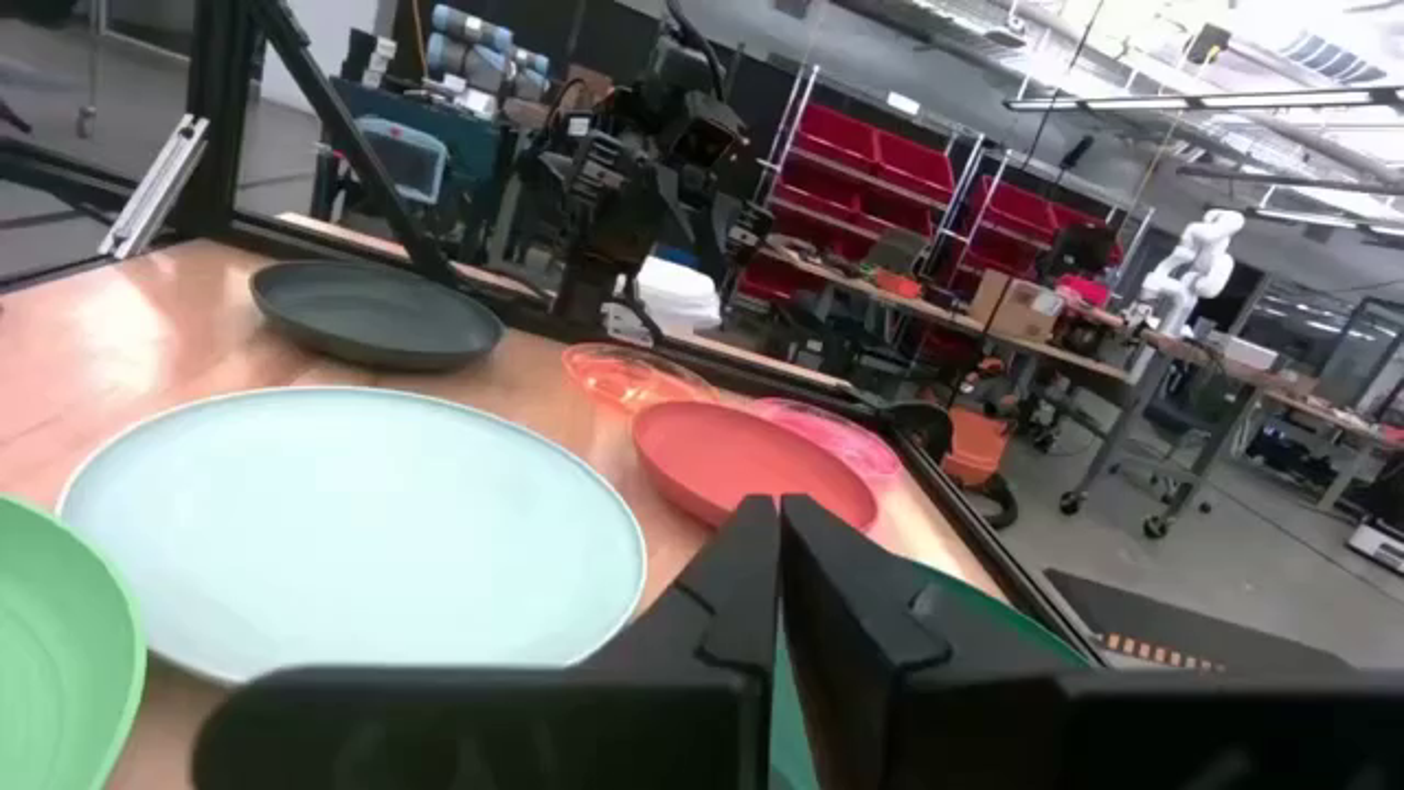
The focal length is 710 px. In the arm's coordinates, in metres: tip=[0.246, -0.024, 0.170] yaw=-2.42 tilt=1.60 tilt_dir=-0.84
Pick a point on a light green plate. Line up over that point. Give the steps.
Light green plate: pixel (71, 633)
Going straight down, the gripper lands: below the image
Offset right in the image ≈ -0.171 m
Offset up in the image ≈ 0.089 m
Image right, in the arm's axes = (cos(yaw), sin(yaw)) = (cos(-2.42), sin(-2.42)) = (-0.751, -0.661)
Image up, in the arm's axes = (-sin(yaw), cos(yaw)) = (0.661, -0.751)
Move = offset right * image right + offset up * image up = -0.171 * (-0.751, -0.661) + 0.089 * (0.661, -0.751) = (0.187, 0.046) m
Target = tip + move = (0.246, -0.024) + (0.187, 0.046) = (0.433, 0.022) m
Distance to move = sqrt(0.187^2 + 0.046^2) = 0.193 m
Lined up already (within 0.02 m)? 0.193 >= 0.02, so no
